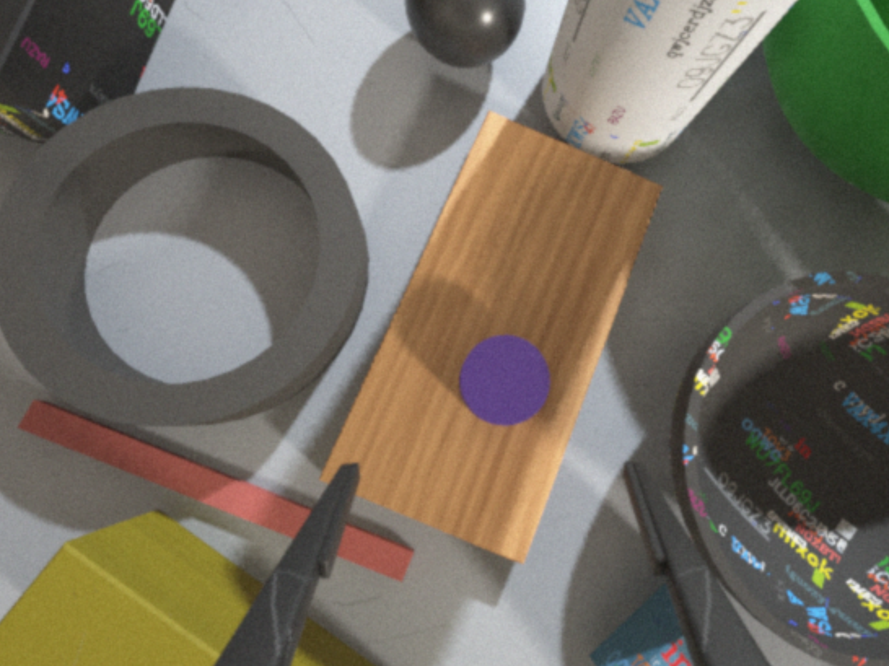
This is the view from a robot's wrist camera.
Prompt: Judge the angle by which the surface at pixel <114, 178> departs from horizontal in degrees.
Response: 90

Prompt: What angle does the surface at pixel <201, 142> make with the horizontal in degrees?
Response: 90

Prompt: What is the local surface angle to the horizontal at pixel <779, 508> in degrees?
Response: 0

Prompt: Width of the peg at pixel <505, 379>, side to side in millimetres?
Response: 26

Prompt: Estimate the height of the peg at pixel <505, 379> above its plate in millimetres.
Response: 12

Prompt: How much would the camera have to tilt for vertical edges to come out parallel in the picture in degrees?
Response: 82

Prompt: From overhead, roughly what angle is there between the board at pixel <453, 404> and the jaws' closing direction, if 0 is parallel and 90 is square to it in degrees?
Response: 67

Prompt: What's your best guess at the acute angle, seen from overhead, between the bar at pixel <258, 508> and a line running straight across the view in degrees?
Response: 23

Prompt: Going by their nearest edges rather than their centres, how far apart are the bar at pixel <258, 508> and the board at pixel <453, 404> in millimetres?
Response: 10

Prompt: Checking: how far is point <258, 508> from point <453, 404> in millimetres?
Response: 64

